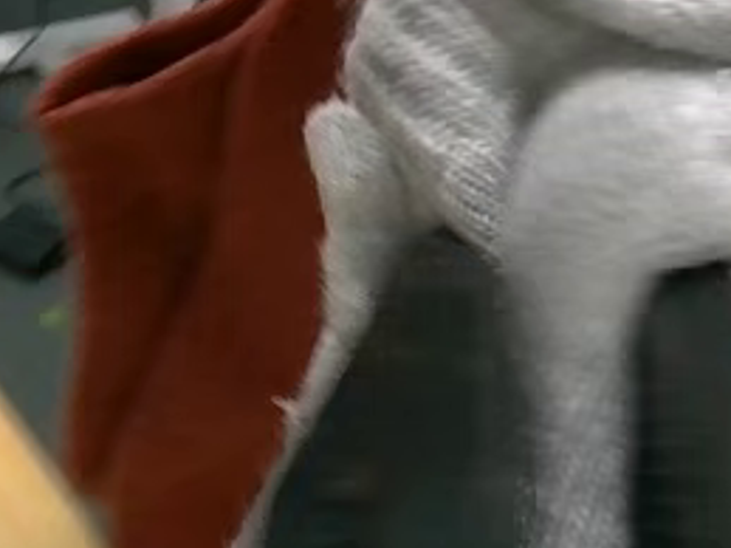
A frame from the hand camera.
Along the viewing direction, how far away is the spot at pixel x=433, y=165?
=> Looks like 8.6 centimetres.
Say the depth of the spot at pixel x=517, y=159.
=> Maybe 8.2 centimetres.
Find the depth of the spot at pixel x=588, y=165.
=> Roughly 7.6 centimetres from the viewpoint.
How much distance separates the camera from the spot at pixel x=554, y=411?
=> About 7.3 centimetres.
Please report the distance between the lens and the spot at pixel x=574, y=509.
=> Somewhere near 7.0 centimetres.
